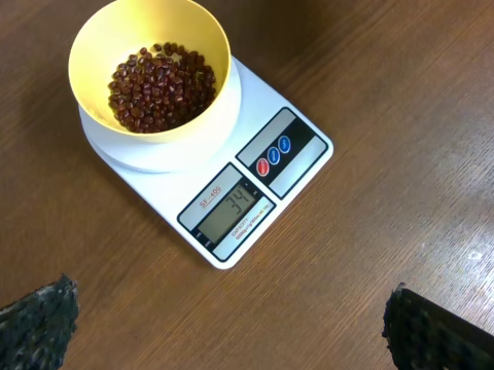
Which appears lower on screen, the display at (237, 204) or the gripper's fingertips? the gripper's fingertips
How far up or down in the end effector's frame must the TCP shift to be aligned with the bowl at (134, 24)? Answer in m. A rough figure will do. up: 0.07 m
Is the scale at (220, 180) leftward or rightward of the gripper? left
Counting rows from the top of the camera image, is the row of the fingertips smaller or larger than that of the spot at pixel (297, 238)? larger
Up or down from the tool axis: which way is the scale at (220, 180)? down
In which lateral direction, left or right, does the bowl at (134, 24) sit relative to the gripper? left
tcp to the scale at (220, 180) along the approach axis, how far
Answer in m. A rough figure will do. roughly 0.19 m
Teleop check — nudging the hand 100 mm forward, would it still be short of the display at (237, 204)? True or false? true
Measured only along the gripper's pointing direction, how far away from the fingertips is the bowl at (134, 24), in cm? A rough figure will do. roughly 24 cm
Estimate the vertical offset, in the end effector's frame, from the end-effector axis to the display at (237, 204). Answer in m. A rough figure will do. down: 0.07 m
